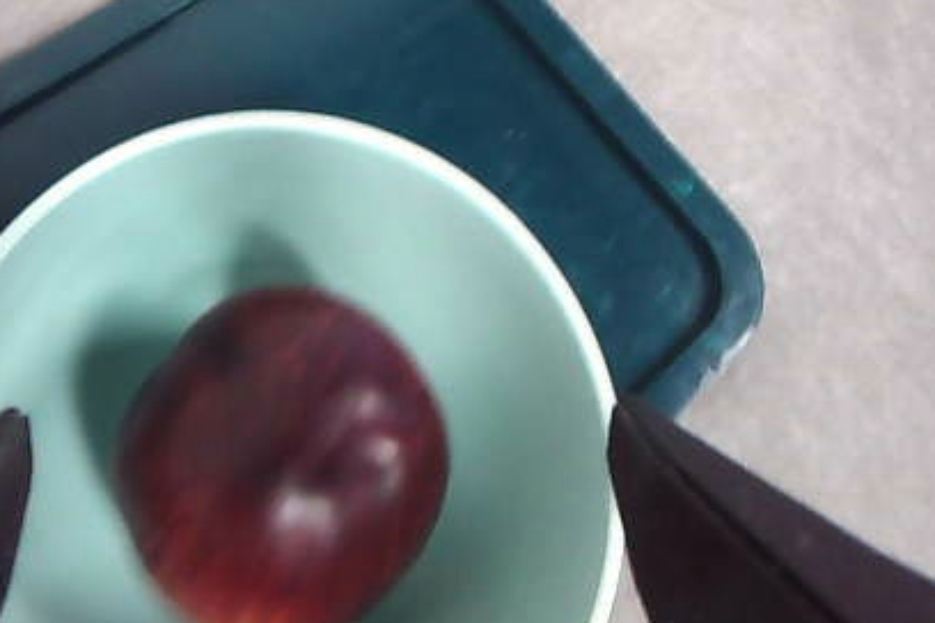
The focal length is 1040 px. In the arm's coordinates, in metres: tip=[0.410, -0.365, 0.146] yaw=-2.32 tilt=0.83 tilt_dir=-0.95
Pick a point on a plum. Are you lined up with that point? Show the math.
Plum: pixel (283, 466)
Where the gripper would land if lowered vertically: (263, 505)
Offset right in the picture ≈ 0.002 m
Offset up in the picture ≈ 0.006 m
Picture right, in the arm's axes = (cos(yaw), sin(yaw)) = (cos(-2.32), sin(-2.32)) = (-0.681, -0.732)
Picture up, in the arm's axes = (-sin(yaw), cos(yaw)) = (0.732, -0.681)
Move = offset right × picture right + offset up × picture up = 0.002 × (-0.681, -0.732) + 0.006 × (0.732, -0.681) = (0.003, -0.006) m
New position = tip + move = (0.410, -0.365) + (0.003, -0.006) = (0.413, -0.371) m
Length of the move = √(0.003² + (-0.006)²) = 0.007 m
Lined up (within 0.02 m)? 0.007 < 0.02, so yes
